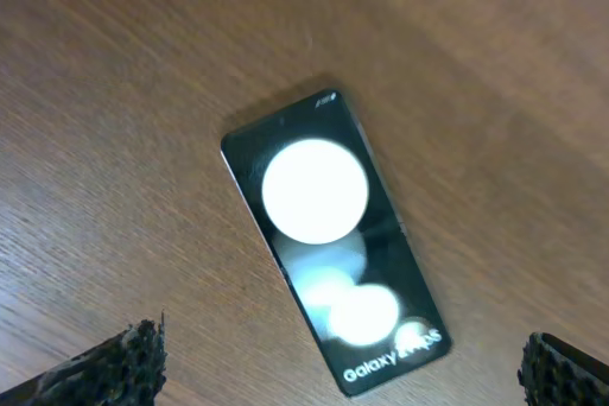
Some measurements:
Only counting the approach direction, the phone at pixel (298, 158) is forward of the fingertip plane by 12.6 cm.
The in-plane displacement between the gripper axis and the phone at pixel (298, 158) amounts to 2.7 cm to the left and 0.9 cm up.
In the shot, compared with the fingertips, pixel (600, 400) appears lower.
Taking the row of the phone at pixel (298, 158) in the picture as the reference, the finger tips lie below it.
